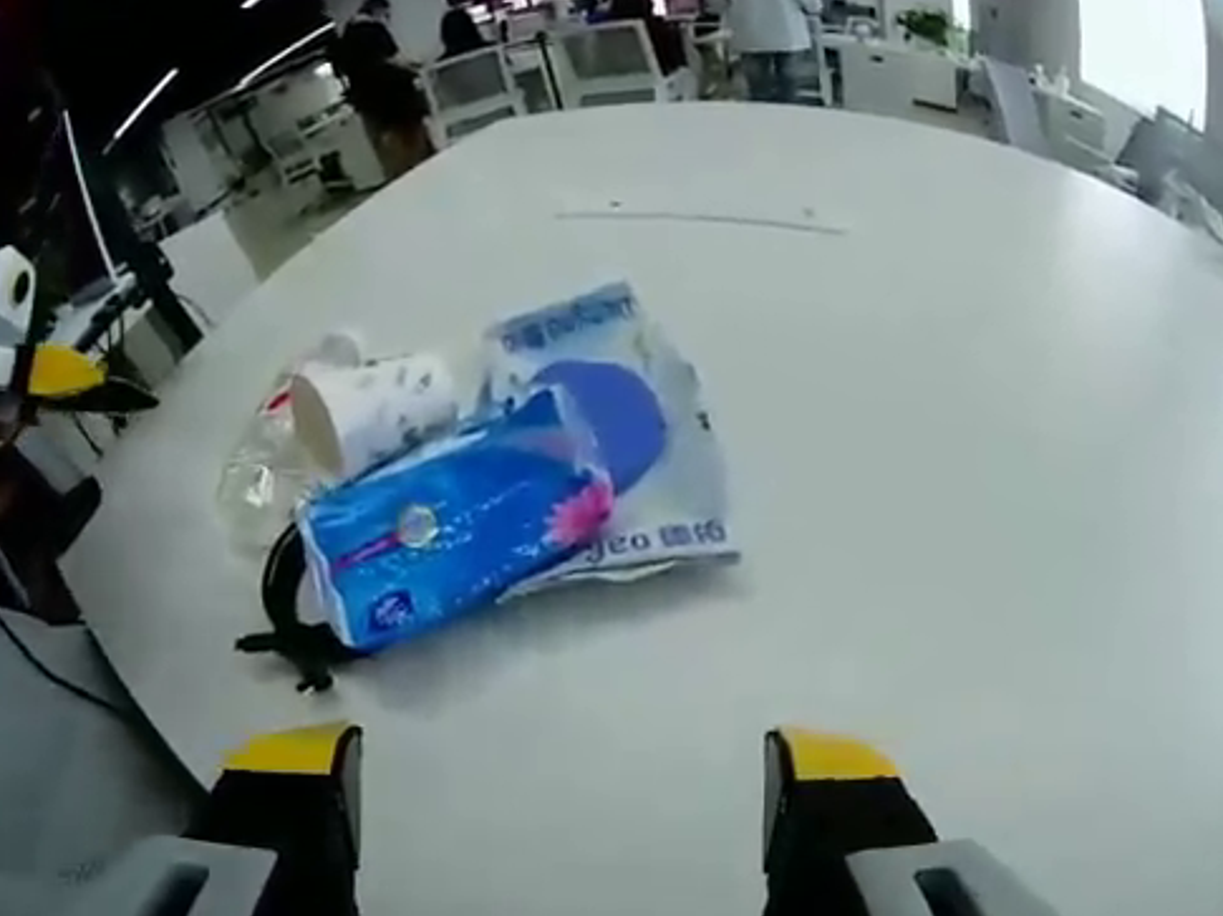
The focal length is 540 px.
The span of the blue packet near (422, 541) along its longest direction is 5.4 inches.
